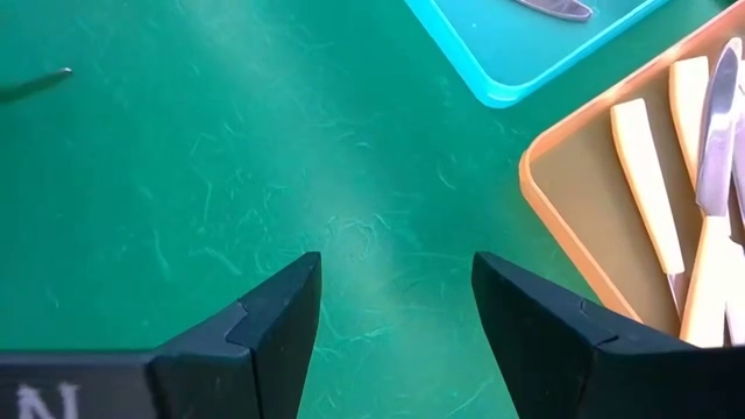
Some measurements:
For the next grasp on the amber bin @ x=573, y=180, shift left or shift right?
right
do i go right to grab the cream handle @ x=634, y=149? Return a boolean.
True
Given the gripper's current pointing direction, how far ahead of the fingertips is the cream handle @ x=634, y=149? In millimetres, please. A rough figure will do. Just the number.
144
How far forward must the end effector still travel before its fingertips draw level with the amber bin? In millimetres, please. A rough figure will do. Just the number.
151
